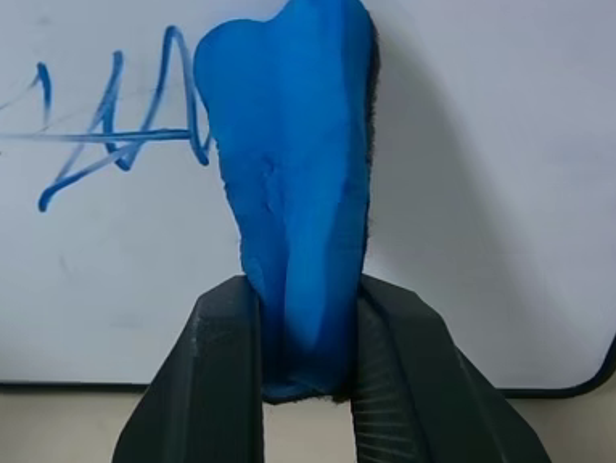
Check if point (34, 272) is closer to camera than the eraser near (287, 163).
Nope.
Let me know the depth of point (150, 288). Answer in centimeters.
Approximately 15.8 cm.
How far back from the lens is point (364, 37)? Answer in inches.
Approximately 4.3 in.
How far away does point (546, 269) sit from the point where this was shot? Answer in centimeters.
Looks like 15.6 cm.
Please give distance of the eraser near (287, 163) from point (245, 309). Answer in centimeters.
Looks like 2.8 cm.
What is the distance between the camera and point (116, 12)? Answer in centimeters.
It's about 11.2 cm away.
